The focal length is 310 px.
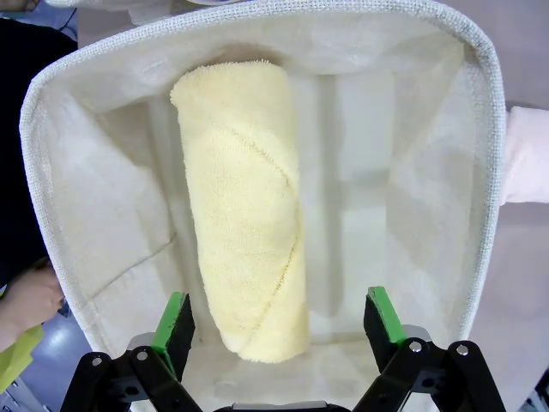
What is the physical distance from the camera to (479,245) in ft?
0.384

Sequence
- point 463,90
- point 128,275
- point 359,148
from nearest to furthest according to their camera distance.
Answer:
point 463,90, point 128,275, point 359,148

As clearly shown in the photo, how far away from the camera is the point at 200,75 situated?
0.147m

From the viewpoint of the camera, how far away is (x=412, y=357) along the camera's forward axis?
0.086 m

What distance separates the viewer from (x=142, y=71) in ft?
0.446

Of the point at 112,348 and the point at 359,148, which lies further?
the point at 359,148

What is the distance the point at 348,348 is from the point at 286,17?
27.7 centimetres

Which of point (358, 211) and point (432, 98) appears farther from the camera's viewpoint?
point (358, 211)

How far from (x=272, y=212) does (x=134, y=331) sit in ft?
0.435

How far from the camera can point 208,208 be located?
0.569 feet

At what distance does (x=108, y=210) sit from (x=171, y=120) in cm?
8.8

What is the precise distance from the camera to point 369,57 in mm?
147

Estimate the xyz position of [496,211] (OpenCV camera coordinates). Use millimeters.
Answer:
(95, 0, 109)

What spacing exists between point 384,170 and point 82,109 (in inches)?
8.44

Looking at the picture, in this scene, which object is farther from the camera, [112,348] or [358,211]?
[358,211]

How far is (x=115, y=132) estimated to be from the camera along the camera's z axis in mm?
183

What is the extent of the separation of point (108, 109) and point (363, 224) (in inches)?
8.24

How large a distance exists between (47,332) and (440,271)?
90.35 inches

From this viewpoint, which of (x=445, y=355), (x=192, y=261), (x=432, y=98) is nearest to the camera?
(x=445, y=355)

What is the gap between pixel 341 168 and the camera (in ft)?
0.771

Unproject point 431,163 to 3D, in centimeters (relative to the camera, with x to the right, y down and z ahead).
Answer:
(8.9, -2.7, 15.8)

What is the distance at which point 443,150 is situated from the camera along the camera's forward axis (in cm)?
14.2

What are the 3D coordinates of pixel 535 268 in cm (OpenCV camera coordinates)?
(29.4, 6.4, 25.6)
